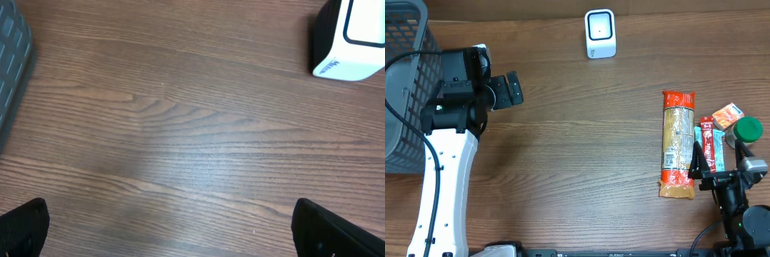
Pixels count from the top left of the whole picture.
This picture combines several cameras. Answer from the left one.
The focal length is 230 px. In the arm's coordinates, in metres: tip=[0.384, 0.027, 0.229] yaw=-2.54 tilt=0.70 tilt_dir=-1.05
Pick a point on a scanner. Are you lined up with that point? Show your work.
Scanner: at (355, 36)
Where the gripper would land if lowered straight down: (154, 194)
Gap right in the image ≈ 0.275 m
Gap up in the image ≈ 0.217 m
Image right, in the arm's axes = (cos(yaw), sin(yaw)) = (cos(-2.54), sin(-2.54)) = (-0.824, -0.566)
Image up, in the arm's axes = (-sin(yaw), cos(yaw)) = (0.566, -0.824)
Move = gap right * image right + gap up * image up = 0.275 * (-0.824, -0.566) + 0.217 * (0.566, -0.824) = (-0.104, -0.334) m
Target = tip + move = (0.384, 0.027) + (-0.104, -0.334) = (0.280, -0.307) m
Length of the move = sqrt((-0.104)^2 + (-0.334)^2) = 0.350 m
Lined up (within 0.02 m)? 0.350 >= 0.02, so no
